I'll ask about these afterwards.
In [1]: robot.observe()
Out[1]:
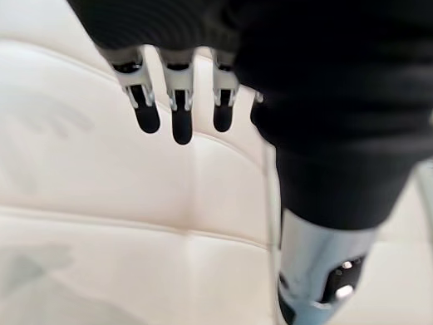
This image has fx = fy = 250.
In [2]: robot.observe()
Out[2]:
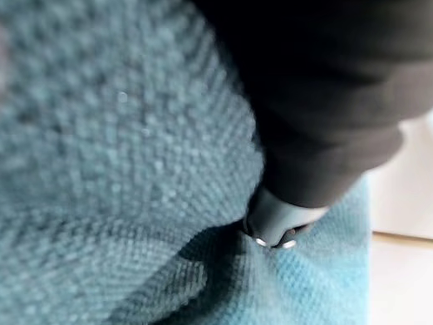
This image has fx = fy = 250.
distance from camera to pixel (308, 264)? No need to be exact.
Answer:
96 millimetres
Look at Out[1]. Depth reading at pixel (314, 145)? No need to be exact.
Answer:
62 millimetres
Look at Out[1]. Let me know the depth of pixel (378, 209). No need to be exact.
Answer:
69 millimetres
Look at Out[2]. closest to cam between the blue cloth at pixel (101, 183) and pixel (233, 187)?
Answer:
The blue cloth at pixel (101, 183)
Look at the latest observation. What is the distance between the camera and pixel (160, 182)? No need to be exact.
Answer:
59 millimetres
